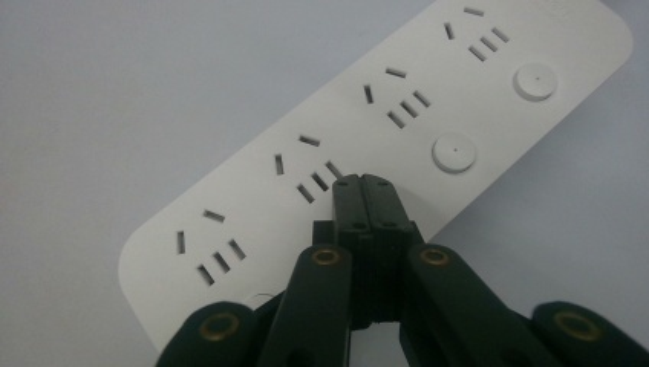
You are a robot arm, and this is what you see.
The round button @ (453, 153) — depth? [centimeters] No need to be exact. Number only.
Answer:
11
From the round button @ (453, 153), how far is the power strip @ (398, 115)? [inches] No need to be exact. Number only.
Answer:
1
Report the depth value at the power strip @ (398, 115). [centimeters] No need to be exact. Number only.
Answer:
12
